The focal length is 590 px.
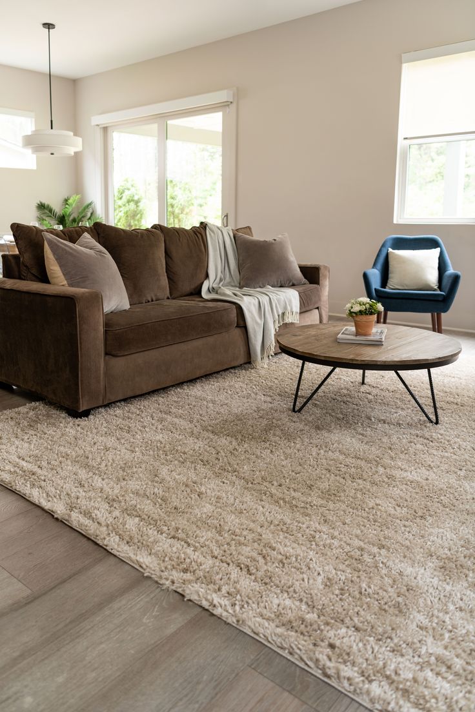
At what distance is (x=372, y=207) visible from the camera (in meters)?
5.58

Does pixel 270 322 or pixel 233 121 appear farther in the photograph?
pixel 233 121

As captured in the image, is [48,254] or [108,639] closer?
[108,639]

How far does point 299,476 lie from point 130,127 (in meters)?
6.72

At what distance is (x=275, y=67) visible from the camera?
6.06 m

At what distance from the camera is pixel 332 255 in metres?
5.96

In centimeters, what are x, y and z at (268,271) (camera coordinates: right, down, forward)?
(23, -62, 437)

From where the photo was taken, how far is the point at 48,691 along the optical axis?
1.24 metres

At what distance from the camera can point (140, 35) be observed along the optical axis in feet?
21.0

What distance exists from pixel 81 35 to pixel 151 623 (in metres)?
6.69

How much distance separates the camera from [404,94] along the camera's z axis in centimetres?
528

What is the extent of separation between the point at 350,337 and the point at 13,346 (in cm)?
178

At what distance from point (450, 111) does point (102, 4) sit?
334cm

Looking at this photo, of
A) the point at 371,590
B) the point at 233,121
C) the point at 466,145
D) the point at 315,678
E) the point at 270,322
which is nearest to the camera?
the point at 315,678

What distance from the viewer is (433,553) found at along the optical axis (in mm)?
1725

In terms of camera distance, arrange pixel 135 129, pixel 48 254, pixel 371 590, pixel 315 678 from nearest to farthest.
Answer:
pixel 315 678, pixel 371 590, pixel 48 254, pixel 135 129

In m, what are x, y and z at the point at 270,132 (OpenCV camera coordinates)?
(0.35, -2.34, 6.20)

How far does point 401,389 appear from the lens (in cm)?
340

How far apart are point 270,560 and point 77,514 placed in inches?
26.3

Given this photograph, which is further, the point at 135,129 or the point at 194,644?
the point at 135,129

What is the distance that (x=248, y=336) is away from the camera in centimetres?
383

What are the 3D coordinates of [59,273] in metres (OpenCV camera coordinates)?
(-0.95, -0.44, 3.16)

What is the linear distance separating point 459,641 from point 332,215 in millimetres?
4982
